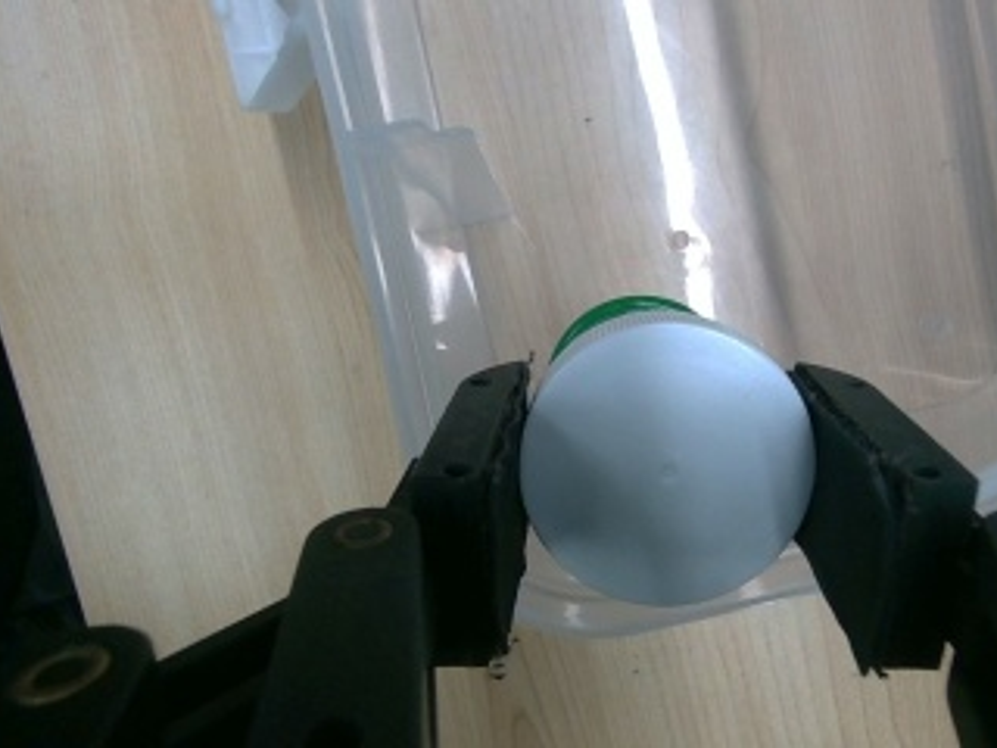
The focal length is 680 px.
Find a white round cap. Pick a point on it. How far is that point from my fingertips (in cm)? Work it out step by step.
Where the fingertips would meet: at (653, 413), depth ≈ 11.2 cm
White round cap: at (668, 459), depth ≈ 8.8 cm
Ahead = object depth − fingertip depth = 8.8 − 11.2 = -2.4 cm
Right of the fingertips ≈ 0.0 cm
Down from the fingertips ≈ 0.5 cm
Straight-line distance = √(ahead² + right² + down²) = √((-2.4)² + 0.0² + 0.5²) = 2.5 cm
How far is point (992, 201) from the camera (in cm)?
22.8
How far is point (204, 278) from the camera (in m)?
0.220
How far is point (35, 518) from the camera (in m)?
0.310
